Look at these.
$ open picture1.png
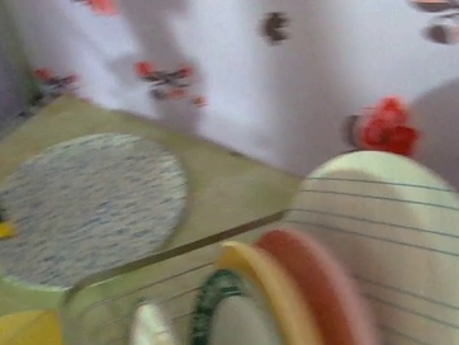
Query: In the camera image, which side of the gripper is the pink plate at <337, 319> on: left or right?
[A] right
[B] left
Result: [A] right
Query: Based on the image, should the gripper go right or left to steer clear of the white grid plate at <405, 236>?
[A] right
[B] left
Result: [B] left
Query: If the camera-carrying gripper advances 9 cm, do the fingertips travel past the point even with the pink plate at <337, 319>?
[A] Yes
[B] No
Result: [B] No
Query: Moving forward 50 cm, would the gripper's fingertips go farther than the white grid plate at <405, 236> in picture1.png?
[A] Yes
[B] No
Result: [A] Yes
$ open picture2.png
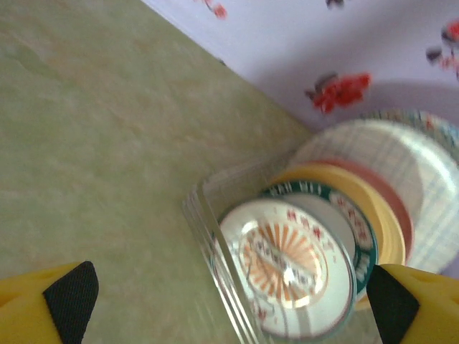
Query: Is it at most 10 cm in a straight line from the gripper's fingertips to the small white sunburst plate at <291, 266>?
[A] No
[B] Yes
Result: [A] No
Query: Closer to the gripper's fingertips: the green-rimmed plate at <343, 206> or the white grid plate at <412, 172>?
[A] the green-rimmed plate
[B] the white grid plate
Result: [A] the green-rimmed plate
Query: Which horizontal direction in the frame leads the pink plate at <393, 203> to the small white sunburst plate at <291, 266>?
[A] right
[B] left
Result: [B] left
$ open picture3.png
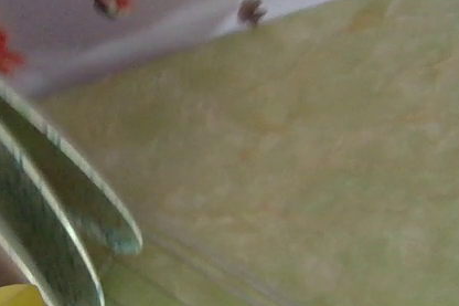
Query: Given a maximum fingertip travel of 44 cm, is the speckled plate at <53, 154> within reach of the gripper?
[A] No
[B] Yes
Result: [B] Yes
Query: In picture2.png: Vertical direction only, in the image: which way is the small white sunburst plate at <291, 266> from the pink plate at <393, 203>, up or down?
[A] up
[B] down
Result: [B] down
